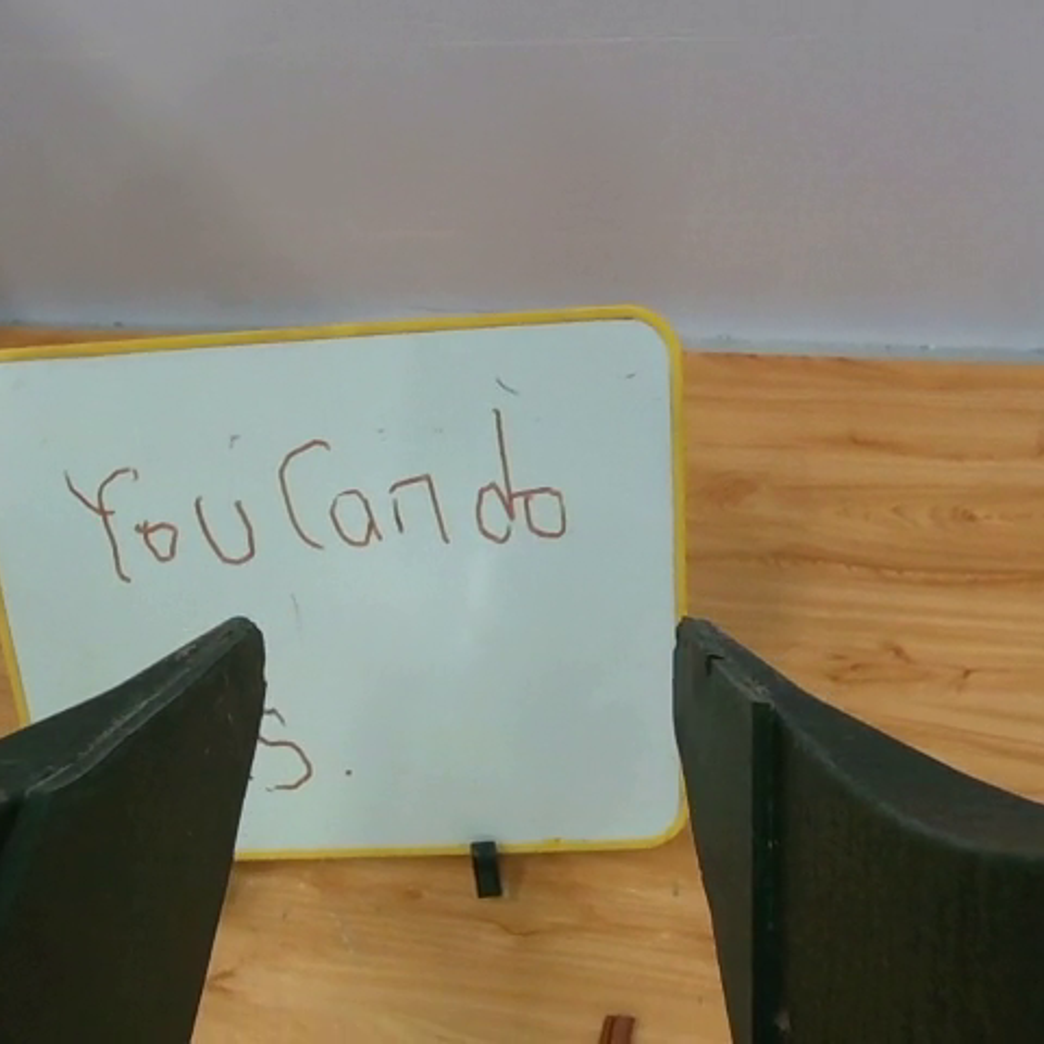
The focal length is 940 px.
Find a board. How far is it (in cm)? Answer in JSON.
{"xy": [394, 488], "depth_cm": 44.4}
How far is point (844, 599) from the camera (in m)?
0.597
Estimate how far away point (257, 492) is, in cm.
44.8
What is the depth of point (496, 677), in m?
0.466
